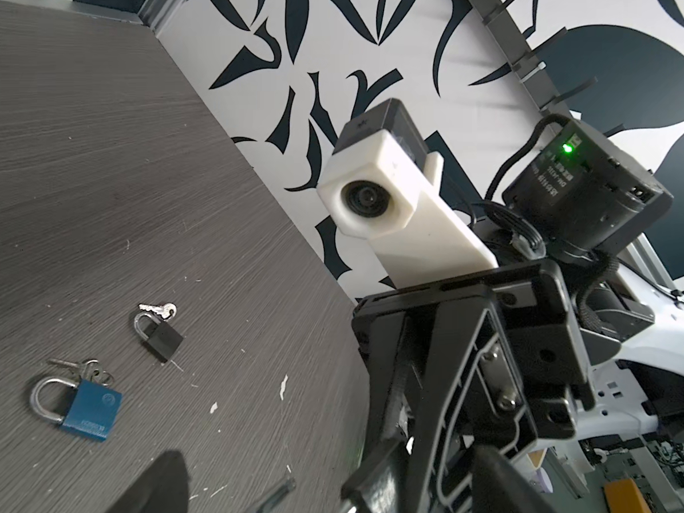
> Shifting the gripper to the camera's left: is that moving closer to the small black padlock at (161,337)?
Yes.
> Scanning sideways across the image, starting from which edge, left or right, would the small black padlock at (161,337) turn up later?
Right.
